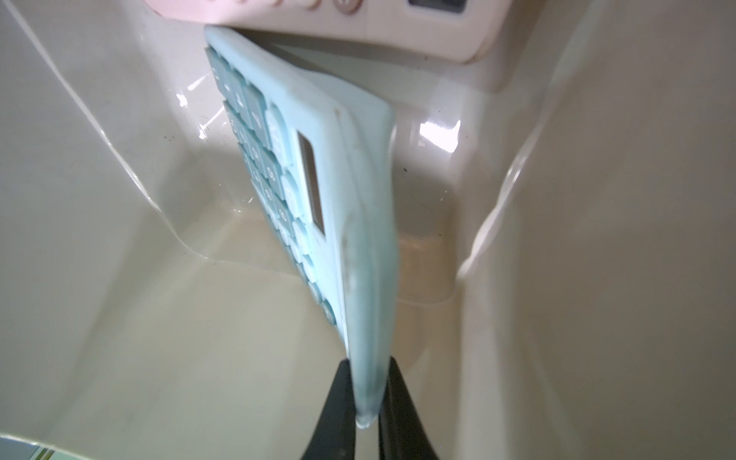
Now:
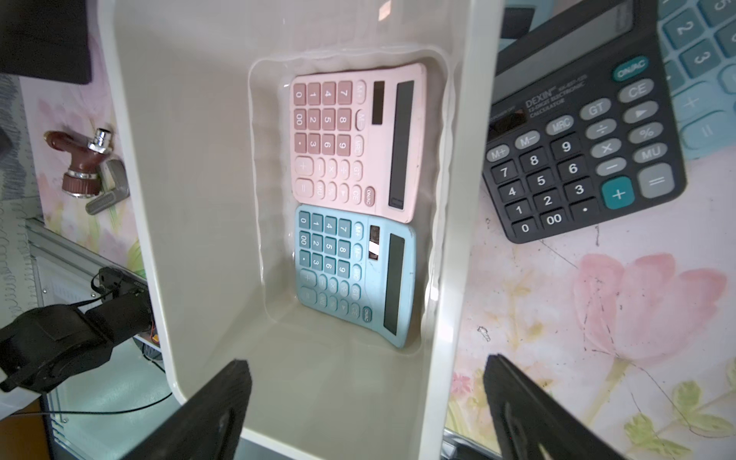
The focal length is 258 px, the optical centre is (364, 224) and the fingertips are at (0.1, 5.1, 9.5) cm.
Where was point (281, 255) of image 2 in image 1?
[181, 147]
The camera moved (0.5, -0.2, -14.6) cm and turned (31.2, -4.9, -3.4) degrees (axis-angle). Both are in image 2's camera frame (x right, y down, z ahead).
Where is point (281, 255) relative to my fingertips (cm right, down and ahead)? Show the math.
In image 1: (181, 147)
Lens distortion: small
With the camera's turn undone = (181, 147) rotated by (-31.2, 4.9, 3.4) degrees = (216, 282)
Parallax in x = 216 − 281 = -65 px
Pixels from centre = 216 − 364 = -148 px
Depth = (focal length × move right − pixels from centre × move ahead) ÷ parallax = (258 × 0.5 − (-148) × (-14.6)) ÷ (-65) = (129 − 2160.8) ÷ (-65) = -2031.8 ÷ (-65) = 31.3 cm
Right of the camera ≈ -10.1 cm
Down from the camera ≈ 3.5 cm
Offset = (right, down, depth) − fingertips = (-10.1, 3.5, 31.3) − (0.1, 5.1, 9.5) = (-10.2, -1.6, 21.8) cm
Would closing now pinch that exact spot? no
